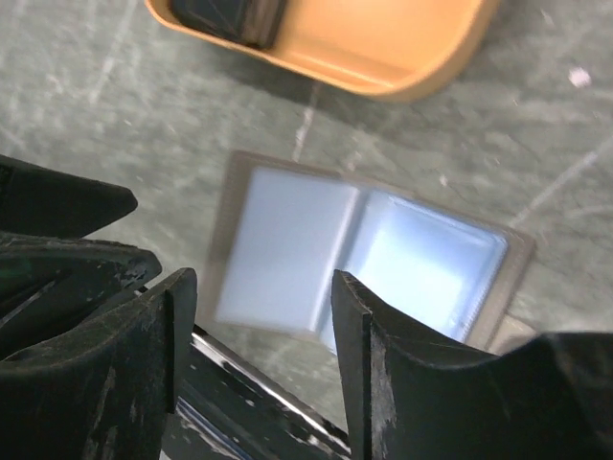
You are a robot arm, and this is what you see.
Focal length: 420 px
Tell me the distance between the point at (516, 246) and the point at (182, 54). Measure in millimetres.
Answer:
around 237 mm
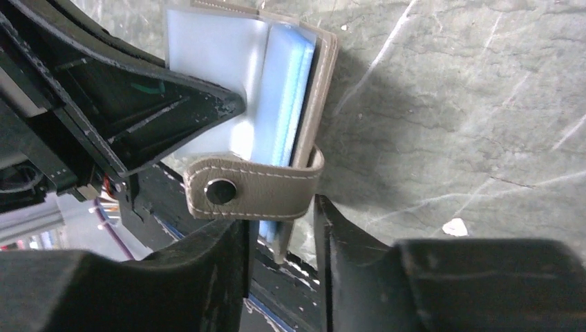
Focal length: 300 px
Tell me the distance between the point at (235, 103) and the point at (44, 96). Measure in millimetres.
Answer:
around 90 mm
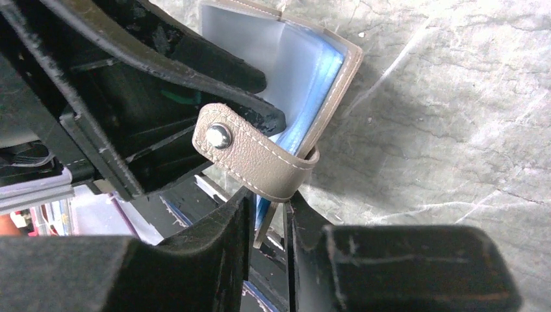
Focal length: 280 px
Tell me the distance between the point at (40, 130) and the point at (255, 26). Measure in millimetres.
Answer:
around 121 mm
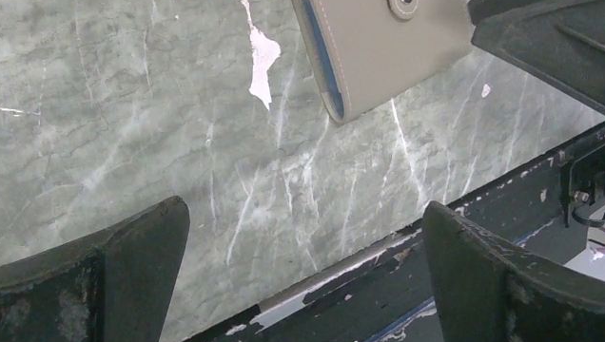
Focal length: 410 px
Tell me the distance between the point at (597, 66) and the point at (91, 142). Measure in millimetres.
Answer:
around 227 mm
